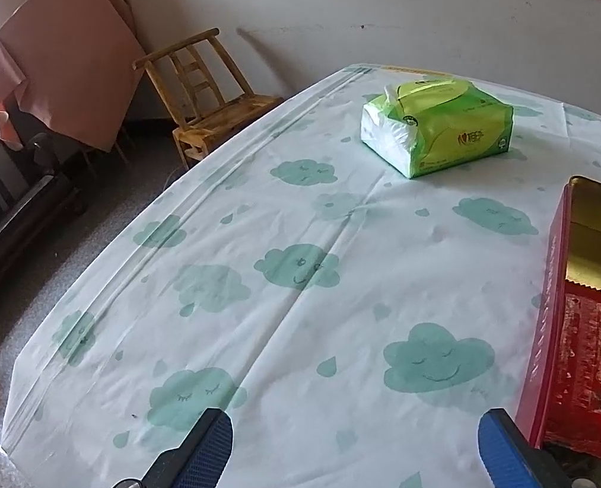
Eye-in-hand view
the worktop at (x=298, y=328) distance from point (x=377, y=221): 11 cm
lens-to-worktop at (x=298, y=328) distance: 23 cm
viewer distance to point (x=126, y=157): 204 cm
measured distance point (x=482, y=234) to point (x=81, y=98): 203 cm
